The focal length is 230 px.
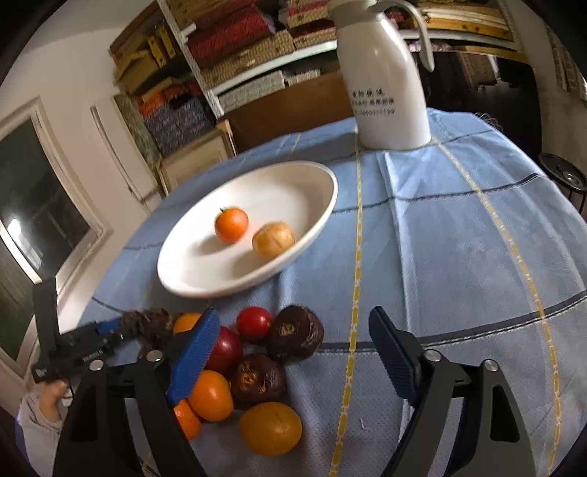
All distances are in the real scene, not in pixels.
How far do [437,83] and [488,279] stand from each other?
1808 mm

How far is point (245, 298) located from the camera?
21.7 centimetres

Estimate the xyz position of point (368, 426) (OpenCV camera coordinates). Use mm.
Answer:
(45, 106, 100)

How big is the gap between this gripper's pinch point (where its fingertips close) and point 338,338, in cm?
4.9

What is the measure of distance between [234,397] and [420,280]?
0.168 meters

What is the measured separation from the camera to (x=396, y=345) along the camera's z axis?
0.255 ft

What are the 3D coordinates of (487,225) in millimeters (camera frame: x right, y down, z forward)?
(188, -24, 161)

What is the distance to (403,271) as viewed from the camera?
0.567 feet

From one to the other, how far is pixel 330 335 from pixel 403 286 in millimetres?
70

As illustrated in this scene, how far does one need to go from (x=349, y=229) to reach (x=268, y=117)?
1.090 meters

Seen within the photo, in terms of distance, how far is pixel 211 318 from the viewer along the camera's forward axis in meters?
0.104

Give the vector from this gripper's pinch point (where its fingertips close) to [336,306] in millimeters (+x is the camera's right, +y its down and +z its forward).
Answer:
(32, 8, 46)

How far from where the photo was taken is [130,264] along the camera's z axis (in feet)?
1.342

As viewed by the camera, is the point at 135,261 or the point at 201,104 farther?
the point at 201,104

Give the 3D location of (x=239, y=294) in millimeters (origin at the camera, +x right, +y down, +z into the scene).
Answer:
(-57, 45, 224)

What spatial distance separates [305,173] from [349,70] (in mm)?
203

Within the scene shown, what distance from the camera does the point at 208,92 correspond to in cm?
99.3

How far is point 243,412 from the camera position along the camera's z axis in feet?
0.433

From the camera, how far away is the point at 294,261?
0.229 meters

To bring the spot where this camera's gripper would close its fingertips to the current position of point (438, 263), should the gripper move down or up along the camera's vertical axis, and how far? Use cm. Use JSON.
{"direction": "up", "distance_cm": 2.5}

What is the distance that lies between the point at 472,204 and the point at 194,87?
165.3 centimetres

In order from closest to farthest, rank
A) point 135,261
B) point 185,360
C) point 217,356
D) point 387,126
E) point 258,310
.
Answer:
point 185,360, point 217,356, point 258,310, point 387,126, point 135,261

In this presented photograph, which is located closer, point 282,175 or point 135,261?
point 282,175

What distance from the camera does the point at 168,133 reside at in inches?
49.44

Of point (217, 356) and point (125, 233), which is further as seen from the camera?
point (125, 233)

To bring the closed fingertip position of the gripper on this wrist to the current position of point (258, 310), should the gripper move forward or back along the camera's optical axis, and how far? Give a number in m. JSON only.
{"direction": "forward", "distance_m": 0.043}

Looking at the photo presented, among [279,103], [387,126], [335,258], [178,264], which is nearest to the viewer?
[335,258]
